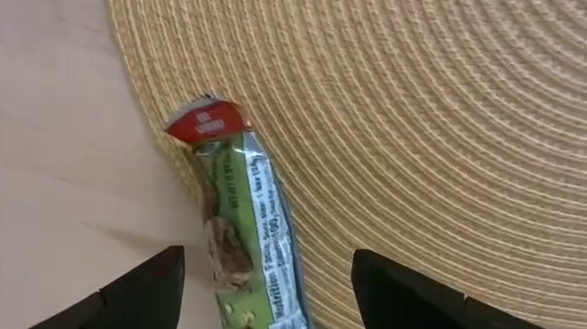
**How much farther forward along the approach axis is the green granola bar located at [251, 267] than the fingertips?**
Around 1.1 cm.

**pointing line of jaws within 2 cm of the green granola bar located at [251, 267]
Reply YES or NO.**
YES.

